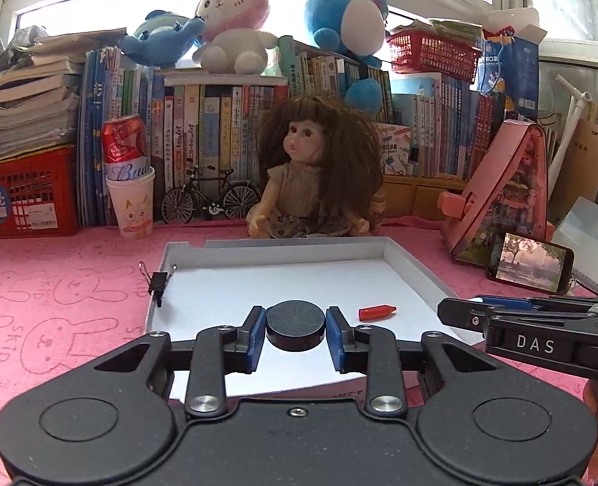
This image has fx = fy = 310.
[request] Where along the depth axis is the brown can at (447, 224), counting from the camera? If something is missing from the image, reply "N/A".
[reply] N/A
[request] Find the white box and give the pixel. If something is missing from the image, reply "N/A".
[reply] (408, 264)
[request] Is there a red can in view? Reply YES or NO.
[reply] YES.
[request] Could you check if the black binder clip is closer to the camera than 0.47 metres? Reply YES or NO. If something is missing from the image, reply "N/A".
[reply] YES.
